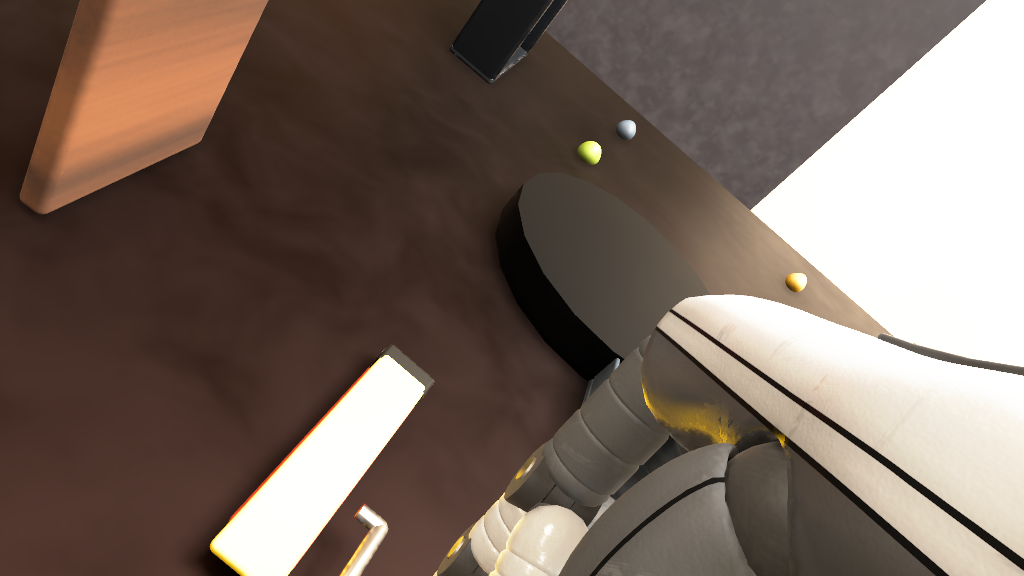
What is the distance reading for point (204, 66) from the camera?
0.989ft

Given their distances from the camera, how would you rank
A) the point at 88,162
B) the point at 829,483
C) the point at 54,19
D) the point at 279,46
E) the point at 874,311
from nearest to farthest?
the point at 829,483 < the point at 88,162 < the point at 54,19 < the point at 279,46 < the point at 874,311

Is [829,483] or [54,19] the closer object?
[829,483]

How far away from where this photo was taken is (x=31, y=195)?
0.268 m

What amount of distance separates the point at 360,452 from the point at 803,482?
0.744 ft

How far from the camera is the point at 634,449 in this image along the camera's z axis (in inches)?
5.43

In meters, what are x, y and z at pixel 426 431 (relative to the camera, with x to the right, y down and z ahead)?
(-0.040, 0.067, 0.325)

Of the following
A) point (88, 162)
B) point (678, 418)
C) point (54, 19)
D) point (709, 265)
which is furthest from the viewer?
point (709, 265)

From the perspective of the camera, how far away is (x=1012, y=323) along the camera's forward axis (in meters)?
2.038

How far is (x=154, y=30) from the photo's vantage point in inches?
9.83

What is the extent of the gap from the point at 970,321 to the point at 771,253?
1.611 m

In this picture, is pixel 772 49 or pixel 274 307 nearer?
pixel 274 307

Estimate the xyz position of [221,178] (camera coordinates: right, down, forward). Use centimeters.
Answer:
(-14.6, -5.5, 35.0)

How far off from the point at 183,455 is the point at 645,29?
181.9 centimetres

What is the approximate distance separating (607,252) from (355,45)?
249mm

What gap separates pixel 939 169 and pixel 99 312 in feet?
6.950

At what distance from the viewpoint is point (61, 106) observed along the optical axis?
0.803 ft

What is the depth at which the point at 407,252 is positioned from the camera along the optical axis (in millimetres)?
404

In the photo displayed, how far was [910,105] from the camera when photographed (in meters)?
1.838

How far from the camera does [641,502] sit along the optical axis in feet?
0.283

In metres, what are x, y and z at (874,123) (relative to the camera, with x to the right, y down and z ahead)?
(0.975, -0.442, 1.881)

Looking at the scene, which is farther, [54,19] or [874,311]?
[874,311]

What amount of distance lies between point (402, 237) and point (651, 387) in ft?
1.012
